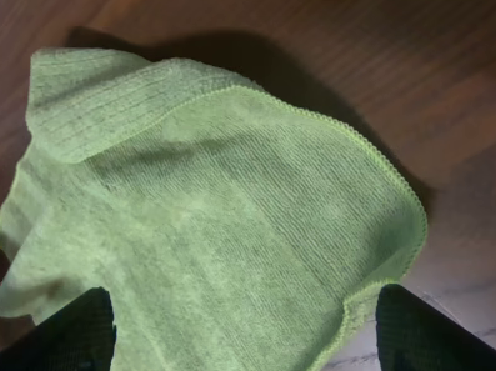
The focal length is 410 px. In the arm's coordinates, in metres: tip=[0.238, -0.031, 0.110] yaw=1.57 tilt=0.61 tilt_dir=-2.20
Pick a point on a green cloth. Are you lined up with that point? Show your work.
Green cloth: at (205, 200)
Where the gripper would land if lowered straight down: (359, 223)
Offset right in the image ≈ -0.089 m
Offset up in the image ≈ 0.004 m
Image right, in the arm's axes = (cos(yaw), sin(yaw)) = (cos(1.57), sin(1.57)) = (0.001, 1.000)
Image up, in the arm's axes = (-sin(yaw), cos(yaw)) = (-1.000, 0.001)
Move = offset right × image right + offset up × image up = -0.089 × (0.001, 1.000) + 0.004 × (-1.000, 0.001) = (-0.004, -0.089) m
New position = tip + move = (0.238, -0.031) + (-0.004, -0.089) = (0.234, -0.120) m
Length of the move = √((-0.004)² + (-0.089)²) = 0.089 m
Lined up (within 0.02 m)? 0.089 ≥ 0.02, so no
